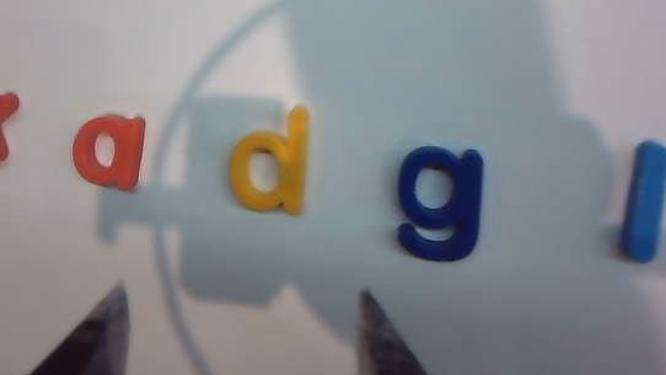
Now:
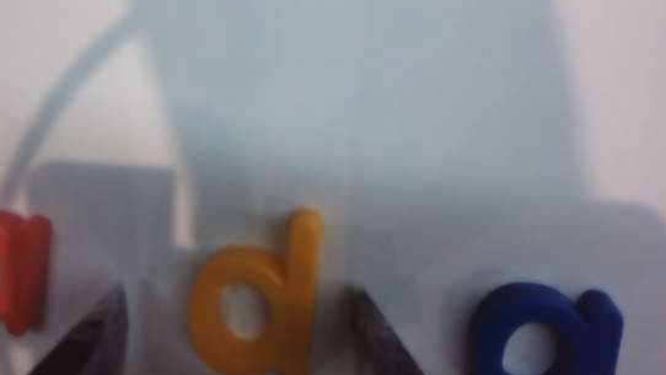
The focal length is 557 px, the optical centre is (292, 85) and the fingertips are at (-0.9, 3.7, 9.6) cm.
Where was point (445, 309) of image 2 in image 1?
[382, 165]
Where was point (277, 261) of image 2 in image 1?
[282, 138]
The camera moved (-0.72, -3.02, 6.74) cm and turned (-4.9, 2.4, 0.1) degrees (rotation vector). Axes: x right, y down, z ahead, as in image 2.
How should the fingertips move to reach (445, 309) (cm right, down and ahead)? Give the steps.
Same point in image 1: (382, 165)
Lens distortion: small
With the camera's turn undone = (382, 165) rotated by (4.9, -2.4, -0.1) degrees = (358, 116)
Parallax in y = 116 − 309 = -193 px
Pixels from centre = 116 − 85 = 31 px
Depth = (focal length × move down − pixels from centre × move ahead) ÷ parallax = (557 × (-3.02) − 31 × 6.74) ÷ (-193) = (-1682.14 − 208.94) ÷ (-193) = -1891.08 ÷ (-193) = 9.8 cm
Right of the camera = (x − centre x) × depth ÷ focal length = (445 − 292) × 9.8 ÷ 557 = 2.7 cm
Down from the camera = (y − centre y) × depth ÷ focal length = (309 − 85) × 9.8 ÷ 557 = 3.9 cm
From the fingertips = (right, down, depth) − fingertips = (2.7, 3.9, 9.8) − (-0.9, 3.7, 9.6) = (3.6, 0.2, 0.2) cm
If I closed now, would that point be between the fingertips? maybe
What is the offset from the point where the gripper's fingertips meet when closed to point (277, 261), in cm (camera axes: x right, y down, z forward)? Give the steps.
Same point in image 1: (282, 138)
Lens distortion: small
With the camera's turn undone = (282, 138) rotated by (4.9, -2.4, -0.1) degrees = (259, 90)
Parallax in y = 90 − 261 = -171 px
Pixels from centre = 90 − 85 = 5 px
Depth = (focal length × move down − pixels from centre × move ahead) ÷ parallax = (557 × (-3.02) − 5 × 6.74) ÷ (-171) = (-1682.14 − 33.7) ÷ (-171) = -1715.84 ÷ (-171) = 10.0 cm
Right of the camera = (x − centre x) × depth ÷ focal length = (277 − 292) × 10.0 ÷ 557 = -0.3 cm
Down from the camera = (y − centre y) × depth ÷ focal length = (261 − 85) × 10.0 ÷ 557 = 3.2 cm
From the fingertips = (right, down, depth) − fingertips = (-0.3, 3.2, 10.0) − (-0.9, 3.7, 9.6) = (0.6, -0.5, 0.4) cm
If I closed now, would that point be between the fingertips? maybe
